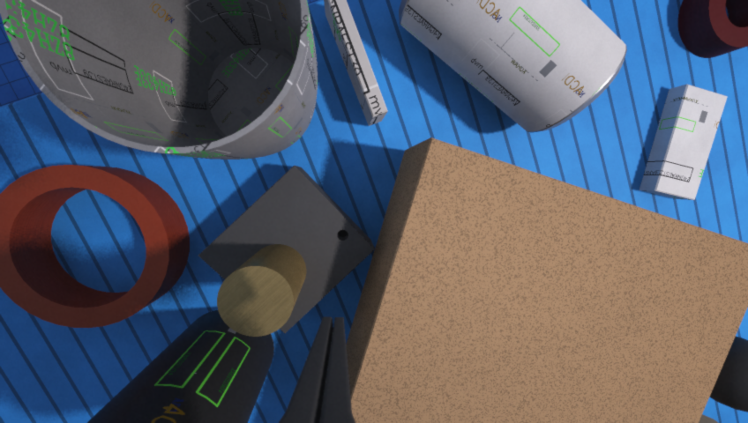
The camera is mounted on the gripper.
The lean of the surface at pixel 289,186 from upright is 90°.
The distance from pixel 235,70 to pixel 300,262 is 136 millimeters.
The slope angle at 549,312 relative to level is 0°.
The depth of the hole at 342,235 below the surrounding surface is 11 millimeters.
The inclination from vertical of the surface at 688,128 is 90°.
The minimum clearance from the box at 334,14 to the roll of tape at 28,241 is 147 millimeters.
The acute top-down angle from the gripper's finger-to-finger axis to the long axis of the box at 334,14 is 68°.
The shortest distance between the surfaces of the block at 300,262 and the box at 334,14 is 56 millimeters.
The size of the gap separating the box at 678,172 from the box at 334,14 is 224 millimeters.
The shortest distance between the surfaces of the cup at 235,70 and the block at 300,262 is 11 millimeters.
